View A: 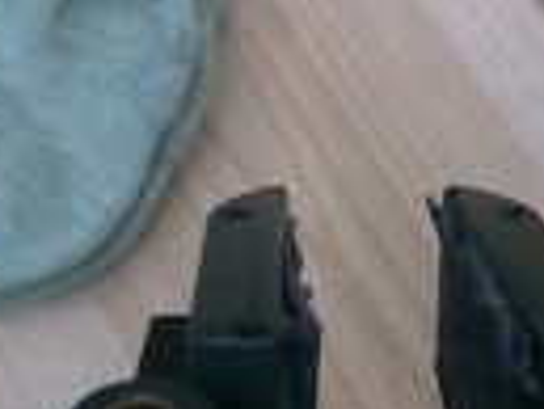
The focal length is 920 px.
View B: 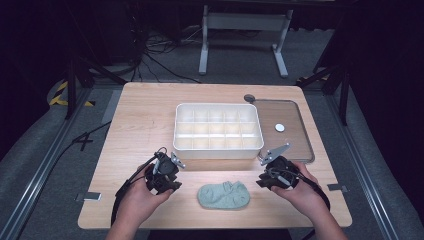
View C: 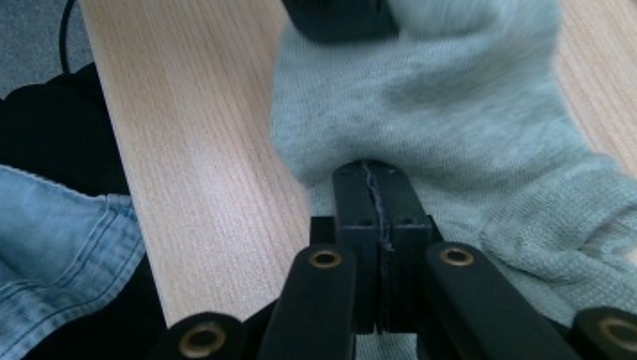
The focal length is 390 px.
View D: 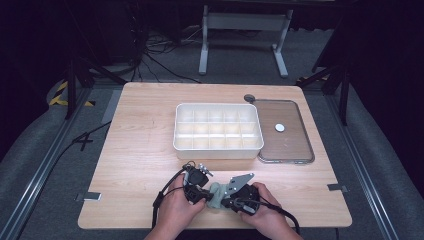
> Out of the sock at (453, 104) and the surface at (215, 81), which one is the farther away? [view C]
the surface at (215, 81)
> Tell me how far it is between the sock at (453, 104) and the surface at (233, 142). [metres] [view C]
roughly 0.069 meters
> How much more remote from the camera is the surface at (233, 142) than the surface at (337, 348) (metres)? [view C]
roughly 0.078 meters
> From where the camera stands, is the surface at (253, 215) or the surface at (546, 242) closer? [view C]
the surface at (546, 242)
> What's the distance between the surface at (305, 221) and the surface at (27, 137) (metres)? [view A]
roughly 0.052 meters
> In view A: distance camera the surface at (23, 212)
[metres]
roughly 0.162 meters
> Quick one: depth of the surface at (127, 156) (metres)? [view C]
roughly 0.130 meters
